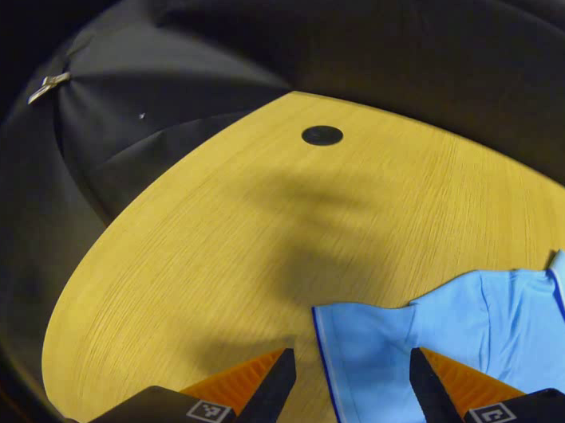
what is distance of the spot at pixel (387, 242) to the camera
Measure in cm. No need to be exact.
20
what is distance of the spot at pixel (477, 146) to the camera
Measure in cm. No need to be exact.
28
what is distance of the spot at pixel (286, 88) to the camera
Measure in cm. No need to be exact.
39
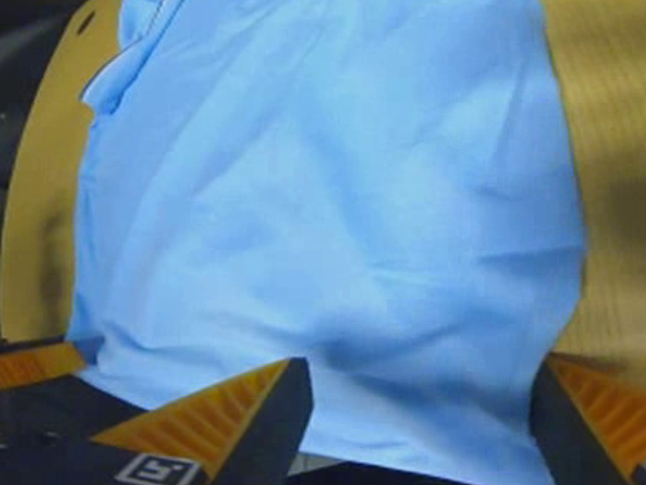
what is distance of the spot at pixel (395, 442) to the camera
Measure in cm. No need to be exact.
18
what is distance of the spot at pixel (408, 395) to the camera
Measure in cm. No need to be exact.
19
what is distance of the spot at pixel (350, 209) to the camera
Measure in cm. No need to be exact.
23
